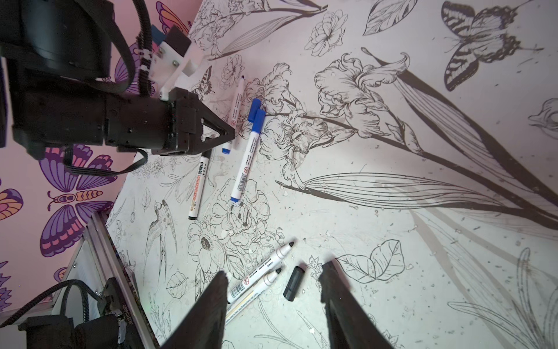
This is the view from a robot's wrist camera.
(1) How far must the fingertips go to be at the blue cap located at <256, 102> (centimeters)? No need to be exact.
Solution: 26cm.
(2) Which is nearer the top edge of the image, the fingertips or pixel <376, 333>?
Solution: The fingertips.
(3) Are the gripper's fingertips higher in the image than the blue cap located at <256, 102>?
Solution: No.
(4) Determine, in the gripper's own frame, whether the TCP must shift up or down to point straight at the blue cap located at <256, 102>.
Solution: Up.
